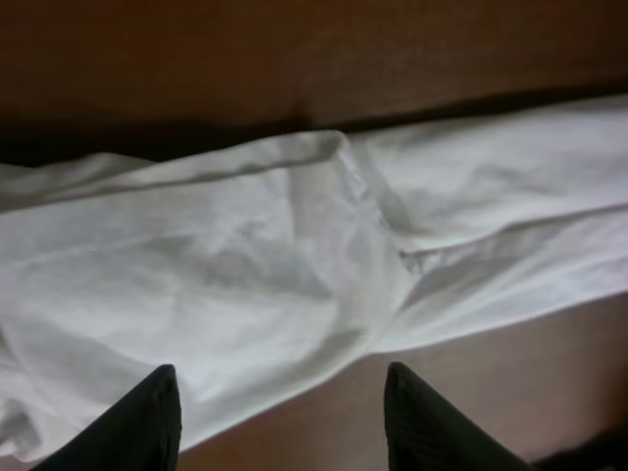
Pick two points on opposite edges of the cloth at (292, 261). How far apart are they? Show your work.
Real span ≈ 13.6 cm
Edges: (279, 136), (306, 389)
Apparent span = √((306 − 279)² + (389 − 136)²) = 254 px
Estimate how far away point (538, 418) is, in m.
0.366
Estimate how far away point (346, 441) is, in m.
0.312
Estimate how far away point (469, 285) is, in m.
0.278
